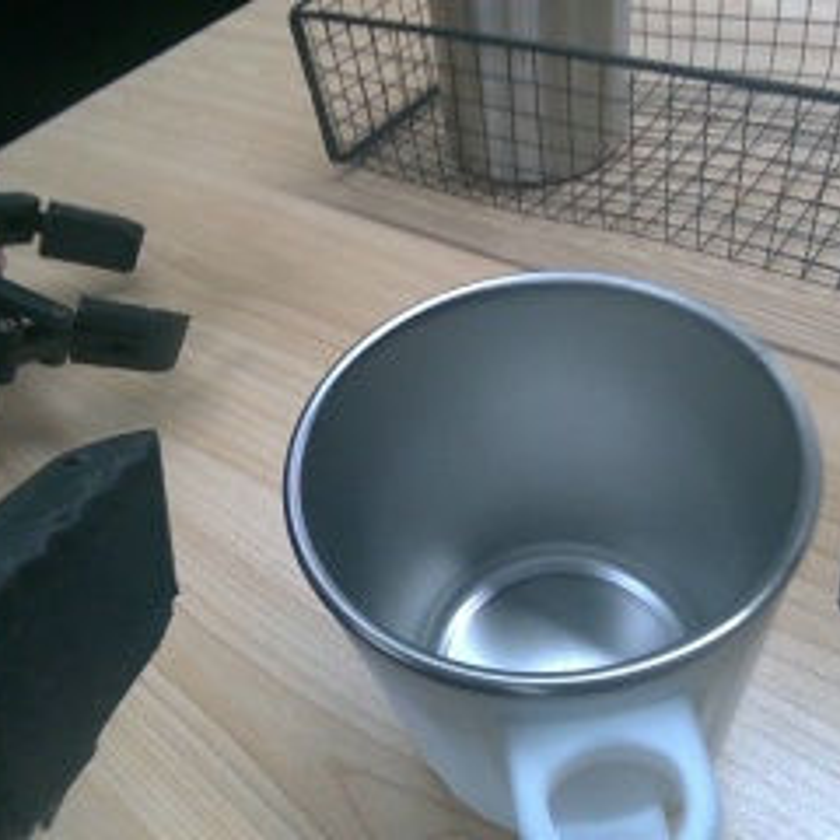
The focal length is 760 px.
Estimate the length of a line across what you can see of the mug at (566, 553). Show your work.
Physical size ≈ 8.0 cm
Opposite edges: (287, 463), (767, 618)
Size in the image = √((767 - 287)² + (618 - 463)²) = 504 px
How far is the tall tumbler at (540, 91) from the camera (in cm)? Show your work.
Physical size ≈ 8.3 cm
Opposite edges: (442, 91), (628, 91)
Size in the image = 628 - 442 = 186 px
Depth = focal length · physical size / size in the image = 760 · 8.3 / 186 = 33.9 cm
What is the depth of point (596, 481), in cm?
19.2
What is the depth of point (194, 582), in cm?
24.1
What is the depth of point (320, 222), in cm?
36.7
